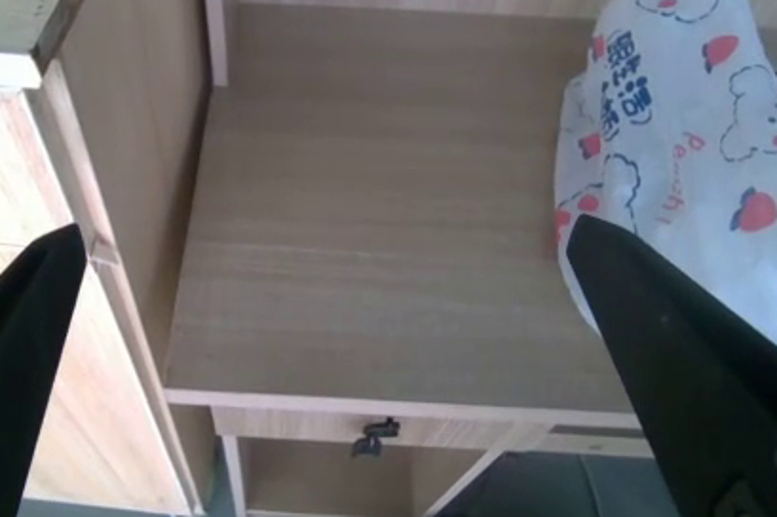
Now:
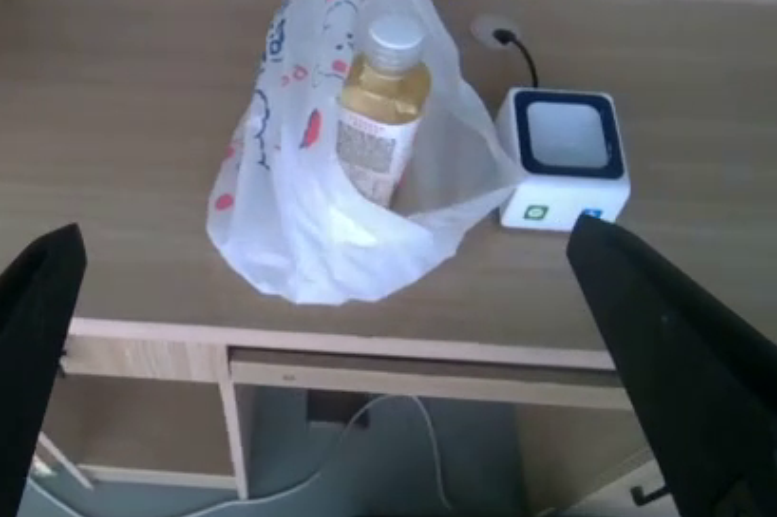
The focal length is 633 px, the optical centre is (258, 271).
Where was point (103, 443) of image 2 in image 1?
[270, 488]
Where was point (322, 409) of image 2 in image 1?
hidden
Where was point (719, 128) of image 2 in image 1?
out of view
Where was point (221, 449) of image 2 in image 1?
[389, 490]
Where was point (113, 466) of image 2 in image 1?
[280, 511]
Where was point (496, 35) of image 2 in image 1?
hidden
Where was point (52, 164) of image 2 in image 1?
[355, 224]
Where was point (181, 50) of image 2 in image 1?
[445, 94]
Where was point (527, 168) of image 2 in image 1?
out of view
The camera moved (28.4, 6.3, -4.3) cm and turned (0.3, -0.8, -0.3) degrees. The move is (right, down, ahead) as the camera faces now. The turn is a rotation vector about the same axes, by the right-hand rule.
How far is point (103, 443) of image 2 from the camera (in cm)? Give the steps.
Match in image 1: (270, 488)
Lens distortion: small
Without the rotation = (270, 488) rotated by (-0.3, 0.8, 0.3) degrees = (278, 492)
Parallax in x = 278 − 103 = 175 px
Pixels from centre = 278 − 258 = 20 px
Depth = (focal length × move right − pixels from centre × move ahead) / parallax = (633 × 28.4 − 20 × (-4.3)) / 175 = (17977.2 − (-86)) / 175 = 18063.2 / 175 = 103.2 cm
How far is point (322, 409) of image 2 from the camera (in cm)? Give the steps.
Match in image 1: hidden, so can't triangulate
Depth by eye ≈ 118.9 cm
